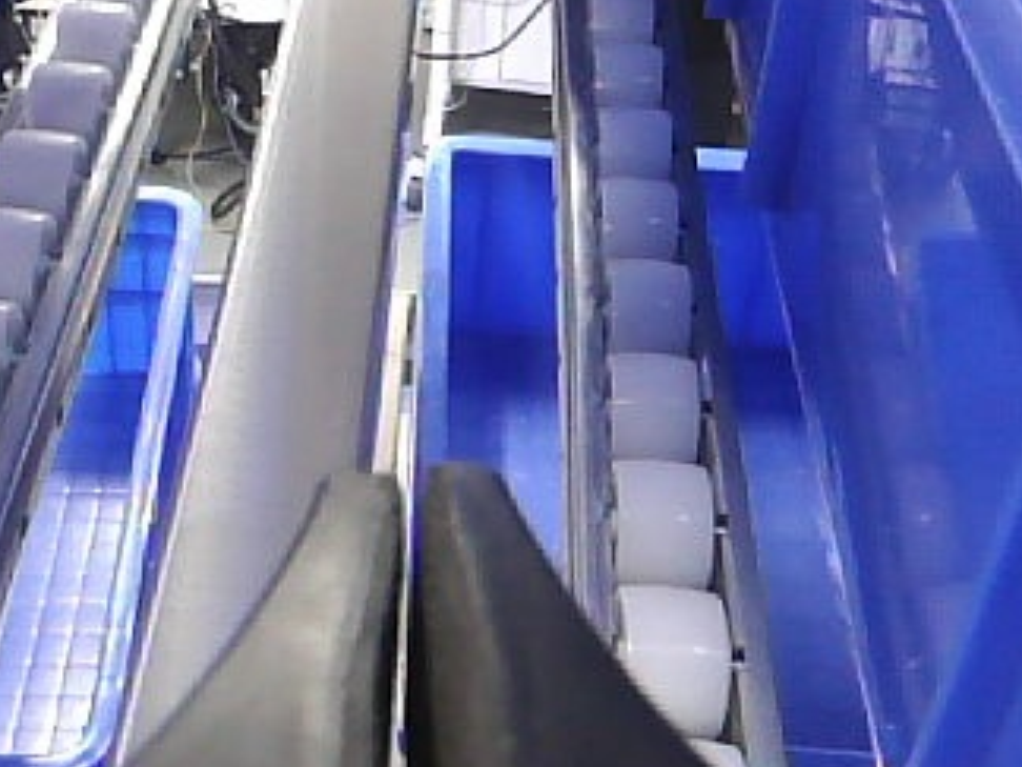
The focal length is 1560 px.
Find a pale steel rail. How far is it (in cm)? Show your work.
Position in the image: (326, 216)
Edges: (260, 142), (399, 173)
Apparent size = sqrt((399 - 260)^2 + (173 - 142)^2) = 142 px
Physical size: about 3.8 cm
Depth = focal length * physical size / apparent size = 1560 * 3.8 / 142 = 41.7 cm
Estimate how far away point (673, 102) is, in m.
0.488
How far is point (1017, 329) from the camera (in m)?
0.249
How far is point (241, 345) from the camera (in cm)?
35.3
